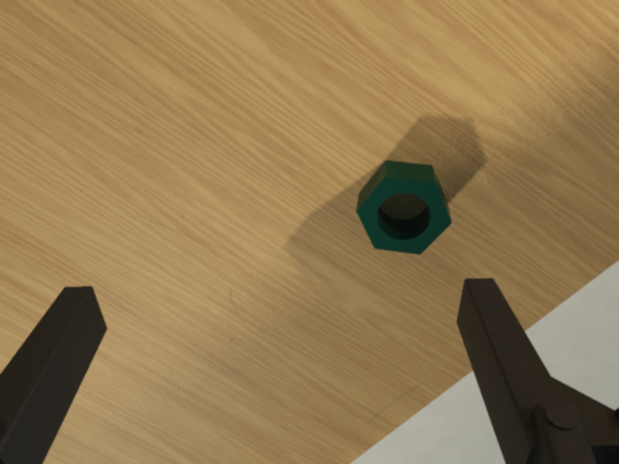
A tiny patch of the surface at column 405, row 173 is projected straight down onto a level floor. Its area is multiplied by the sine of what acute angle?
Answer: 0 degrees.
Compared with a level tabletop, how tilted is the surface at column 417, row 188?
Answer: 0 degrees.
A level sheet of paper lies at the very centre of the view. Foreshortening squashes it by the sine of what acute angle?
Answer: 59 degrees.
